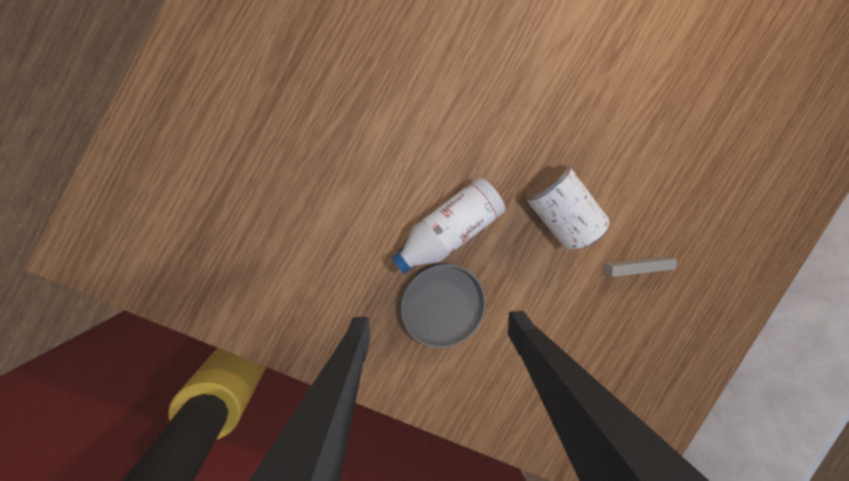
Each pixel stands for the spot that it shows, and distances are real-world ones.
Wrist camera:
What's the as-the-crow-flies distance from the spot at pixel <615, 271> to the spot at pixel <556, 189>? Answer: 20 cm
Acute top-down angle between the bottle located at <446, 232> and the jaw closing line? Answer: 34°
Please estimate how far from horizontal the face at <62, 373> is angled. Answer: 90°
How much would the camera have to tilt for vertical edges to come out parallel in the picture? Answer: 76°
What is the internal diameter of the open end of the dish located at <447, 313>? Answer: 13 cm
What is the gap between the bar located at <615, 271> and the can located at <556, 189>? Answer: 9 cm
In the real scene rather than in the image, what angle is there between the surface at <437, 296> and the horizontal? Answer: 0°
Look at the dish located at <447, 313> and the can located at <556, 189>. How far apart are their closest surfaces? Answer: 13 cm
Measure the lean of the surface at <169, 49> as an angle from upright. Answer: 90°
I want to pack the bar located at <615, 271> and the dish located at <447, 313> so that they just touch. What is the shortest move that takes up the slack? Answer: 22 cm
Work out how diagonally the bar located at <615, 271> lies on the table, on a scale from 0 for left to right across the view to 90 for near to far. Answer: 3°
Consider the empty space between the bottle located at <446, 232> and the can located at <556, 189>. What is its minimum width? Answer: 4 cm
